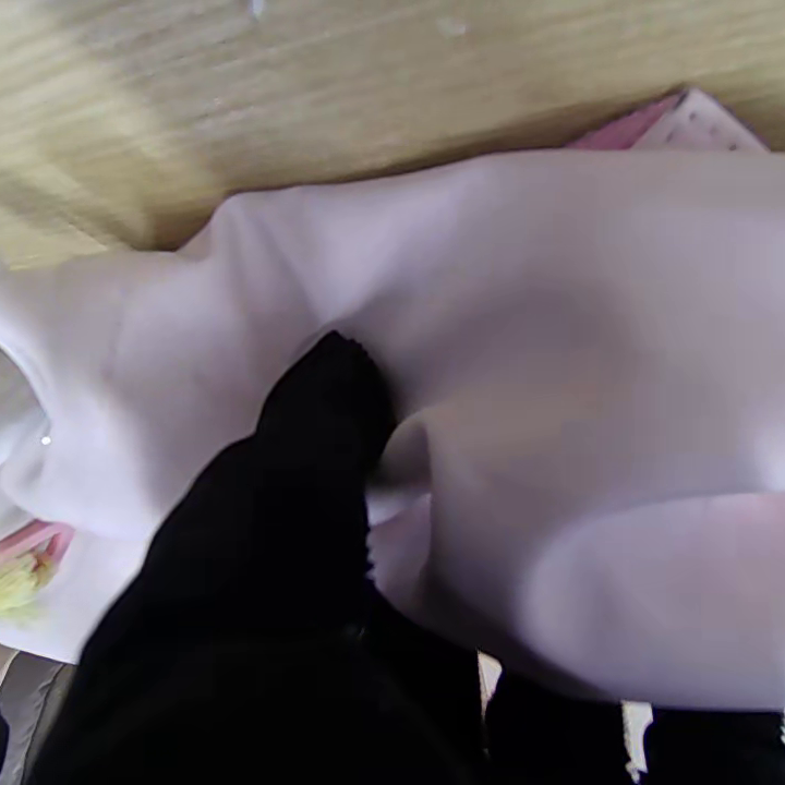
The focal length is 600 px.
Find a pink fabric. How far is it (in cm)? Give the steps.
Pixel: (685, 361)
Edge pixels: (483, 650), (553, 151)
Size in pixels = √((553 - 483)² + (650 - 151)²) = 504 px
Real size ≈ 8.2 cm
Depth = focal length · real size / size in pixels = 600 · 8.2 / 504 = 9.8 cm
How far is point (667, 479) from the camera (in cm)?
9.0
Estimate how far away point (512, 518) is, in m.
0.090
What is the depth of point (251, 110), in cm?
10.7
